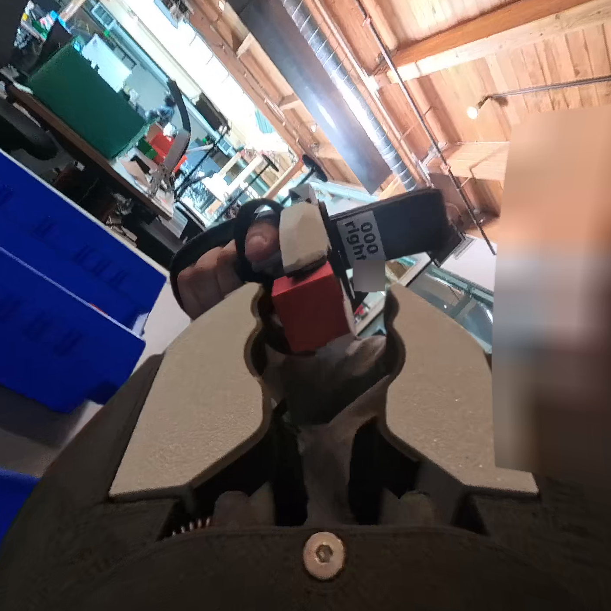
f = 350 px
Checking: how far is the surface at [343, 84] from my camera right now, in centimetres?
The surface at [343, 84] sits about 368.8 centimetres away.

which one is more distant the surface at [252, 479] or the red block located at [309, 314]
The more distant is the red block located at [309, 314].

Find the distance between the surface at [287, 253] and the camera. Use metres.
Depth: 0.139 metres.

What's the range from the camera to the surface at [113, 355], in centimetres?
30.4 centimetres.

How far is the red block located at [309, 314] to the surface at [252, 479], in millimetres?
About 72 millimetres apart.

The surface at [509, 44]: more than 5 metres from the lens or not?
No

